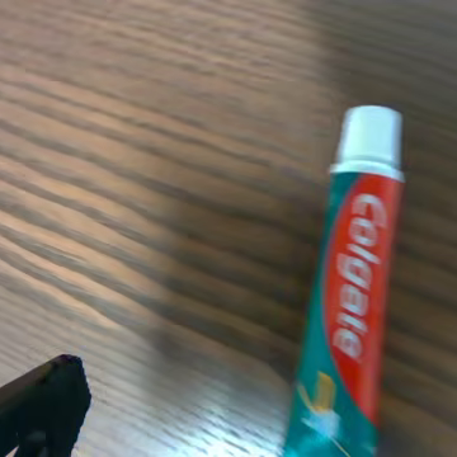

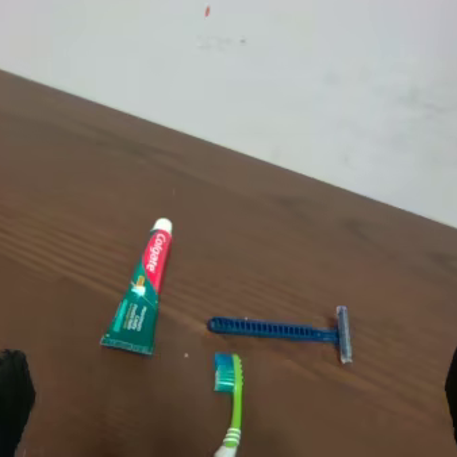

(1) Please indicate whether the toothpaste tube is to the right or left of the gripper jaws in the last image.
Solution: left
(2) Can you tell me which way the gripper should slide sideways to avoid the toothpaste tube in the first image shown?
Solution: left
